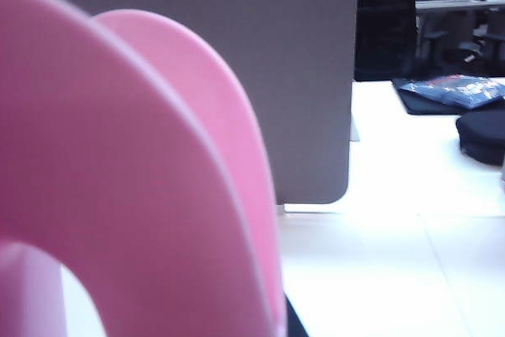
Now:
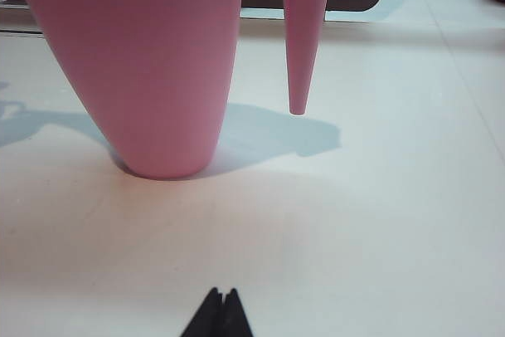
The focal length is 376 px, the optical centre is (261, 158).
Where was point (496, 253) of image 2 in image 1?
out of view
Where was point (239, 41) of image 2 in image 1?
hidden
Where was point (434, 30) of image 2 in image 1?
[416, 224]
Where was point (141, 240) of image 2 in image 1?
out of view
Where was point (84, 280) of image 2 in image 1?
out of view
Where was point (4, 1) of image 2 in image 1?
out of view
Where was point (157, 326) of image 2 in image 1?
out of view
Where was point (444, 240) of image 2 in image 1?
out of view
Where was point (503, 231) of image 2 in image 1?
out of view
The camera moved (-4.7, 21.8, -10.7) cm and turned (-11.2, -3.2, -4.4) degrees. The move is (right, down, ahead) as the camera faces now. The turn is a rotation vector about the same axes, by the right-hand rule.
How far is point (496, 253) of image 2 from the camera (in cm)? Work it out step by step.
In image 1: out of view, so can't triangulate
Depth by eye ~ 26.0 cm
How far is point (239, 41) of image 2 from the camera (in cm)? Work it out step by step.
In image 1: hidden, so can't triangulate
Depth by eye ~ 60.4 cm
